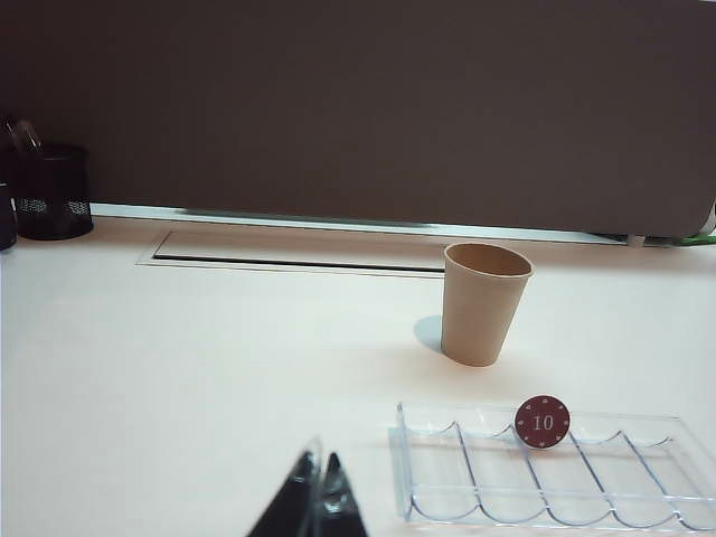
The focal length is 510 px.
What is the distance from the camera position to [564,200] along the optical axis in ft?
2.44

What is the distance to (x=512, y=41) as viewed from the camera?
2.105ft

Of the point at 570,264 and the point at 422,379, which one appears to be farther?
the point at 570,264

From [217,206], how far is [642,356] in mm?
540

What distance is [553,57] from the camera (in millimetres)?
655

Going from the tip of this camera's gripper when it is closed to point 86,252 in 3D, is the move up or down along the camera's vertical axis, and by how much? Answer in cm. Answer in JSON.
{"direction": "up", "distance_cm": 5.8}

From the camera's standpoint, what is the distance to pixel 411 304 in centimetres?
54.3

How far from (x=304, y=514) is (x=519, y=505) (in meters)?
0.27

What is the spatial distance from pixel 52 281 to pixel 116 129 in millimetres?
225

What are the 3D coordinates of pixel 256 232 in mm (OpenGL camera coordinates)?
(-153, 52, -701)

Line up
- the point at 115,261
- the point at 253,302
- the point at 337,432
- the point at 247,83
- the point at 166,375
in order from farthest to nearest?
the point at 247,83
the point at 115,261
the point at 253,302
the point at 166,375
the point at 337,432

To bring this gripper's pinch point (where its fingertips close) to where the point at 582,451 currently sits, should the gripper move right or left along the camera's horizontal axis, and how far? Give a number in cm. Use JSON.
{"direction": "right", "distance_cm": 15.8}

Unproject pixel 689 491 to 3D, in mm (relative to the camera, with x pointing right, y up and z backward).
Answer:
(208, -143, -328)

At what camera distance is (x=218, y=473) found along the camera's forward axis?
309mm

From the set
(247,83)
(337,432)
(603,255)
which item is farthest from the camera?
(603,255)

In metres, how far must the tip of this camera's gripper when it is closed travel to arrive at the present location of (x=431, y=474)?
0.25

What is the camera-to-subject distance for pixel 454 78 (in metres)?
0.65

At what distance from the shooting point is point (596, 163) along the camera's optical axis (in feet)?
2.38

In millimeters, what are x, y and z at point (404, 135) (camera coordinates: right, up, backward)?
(49, 179, -679)

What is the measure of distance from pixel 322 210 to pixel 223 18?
0.864 feet

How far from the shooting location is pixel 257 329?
1.535 feet

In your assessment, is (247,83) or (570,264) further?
(570,264)

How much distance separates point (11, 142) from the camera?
0.60 meters

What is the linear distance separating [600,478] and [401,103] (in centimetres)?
49.3

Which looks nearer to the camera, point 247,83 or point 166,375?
point 166,375

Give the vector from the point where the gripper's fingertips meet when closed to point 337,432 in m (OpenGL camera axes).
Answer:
(-0.012, -0.074, -0.255)
